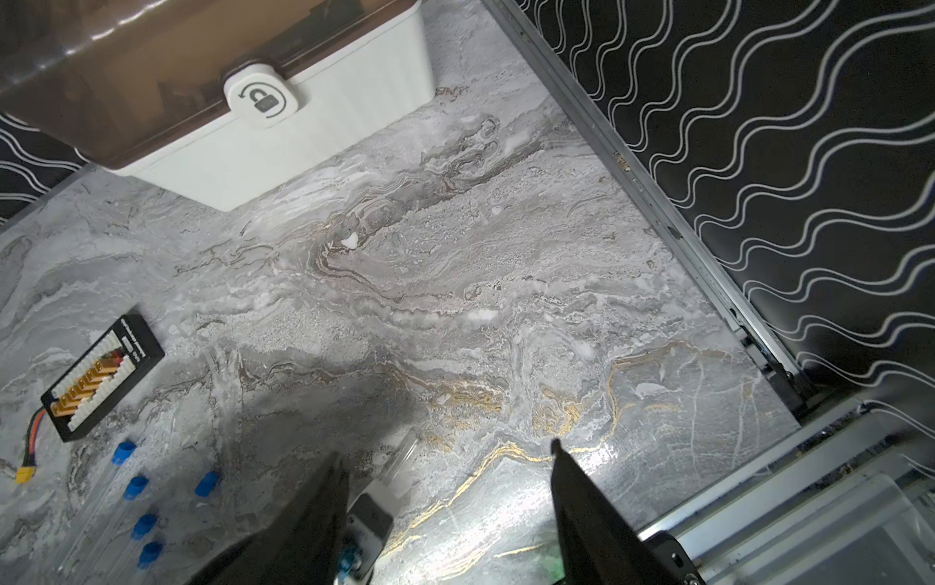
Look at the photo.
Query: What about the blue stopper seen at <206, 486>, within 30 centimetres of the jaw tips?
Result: nope
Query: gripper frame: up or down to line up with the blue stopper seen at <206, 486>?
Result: down
